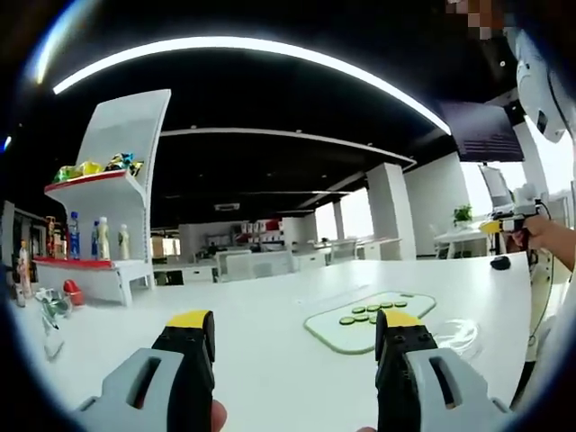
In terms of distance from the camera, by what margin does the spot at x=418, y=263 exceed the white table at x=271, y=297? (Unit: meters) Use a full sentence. The difference in camera distance, the spot at x=418, y=263 minus the white table at x=271, y=297, is 0.14 m.
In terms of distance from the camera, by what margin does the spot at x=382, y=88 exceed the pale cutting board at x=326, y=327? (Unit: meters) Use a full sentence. The difference in camera distance, the spot at x=382, y=88 minus the pale cutting board at x=326, y=327, is 1.32 m.
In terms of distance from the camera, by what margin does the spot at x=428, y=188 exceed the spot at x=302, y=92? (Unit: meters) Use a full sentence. The difference in camera distance, the spot at x=428, y=188 minus the spot at x=302, y=92, is 1.95 m.
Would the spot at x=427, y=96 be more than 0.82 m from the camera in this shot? Yep.
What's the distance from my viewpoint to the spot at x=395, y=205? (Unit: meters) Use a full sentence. The distance from the camera to the spot at x=395, y=205 is 4.02 m.
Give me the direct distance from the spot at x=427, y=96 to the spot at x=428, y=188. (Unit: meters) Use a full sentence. The spot at x=427, y=96 and the spot at x=428, y=188 sit about 2.93 m from each other.
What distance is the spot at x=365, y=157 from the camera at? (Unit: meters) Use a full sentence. The camera is separated from the spot at x=365, y=157 by 4.04 m.
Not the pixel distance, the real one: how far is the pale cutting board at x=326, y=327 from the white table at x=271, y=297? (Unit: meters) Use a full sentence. A string stretched from the pale cutting board at x=326, y=327 to the white table at x=271, y=297 would measure 0.34 m.
